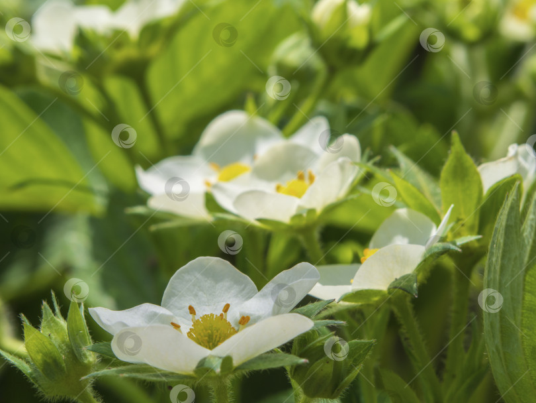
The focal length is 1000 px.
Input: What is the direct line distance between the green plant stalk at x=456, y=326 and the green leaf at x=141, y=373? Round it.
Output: 4 cm.
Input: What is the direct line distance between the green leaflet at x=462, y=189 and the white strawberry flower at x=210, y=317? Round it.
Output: 4 cm.
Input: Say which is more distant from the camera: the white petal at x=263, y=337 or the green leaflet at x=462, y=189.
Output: The green leaflet.
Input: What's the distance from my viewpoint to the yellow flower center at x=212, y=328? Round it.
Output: 12 cm.
